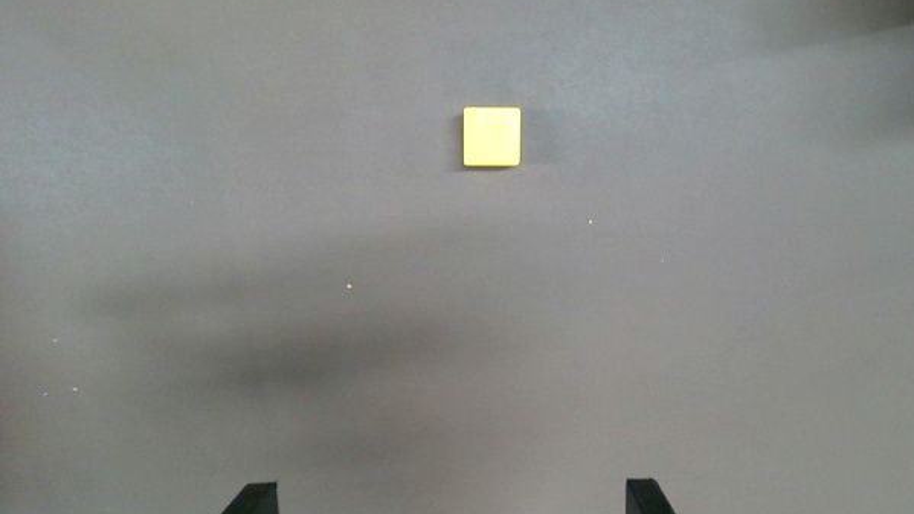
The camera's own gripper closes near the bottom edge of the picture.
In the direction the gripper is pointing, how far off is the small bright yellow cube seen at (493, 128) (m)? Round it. 0.37 meters along the approach axis.
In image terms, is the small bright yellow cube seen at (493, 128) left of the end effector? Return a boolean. false
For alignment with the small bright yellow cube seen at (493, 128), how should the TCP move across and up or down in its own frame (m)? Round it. Move 0.02 meters to the right and 0.15 meters up.
